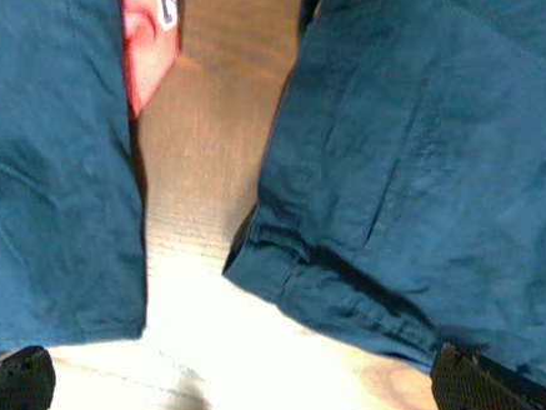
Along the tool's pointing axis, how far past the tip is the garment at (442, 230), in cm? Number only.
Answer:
21.5
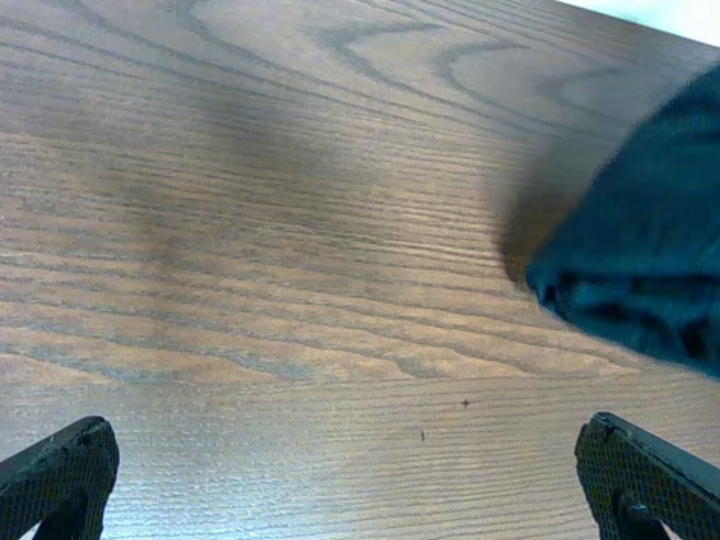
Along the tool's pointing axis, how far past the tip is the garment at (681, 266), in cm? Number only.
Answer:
15.1
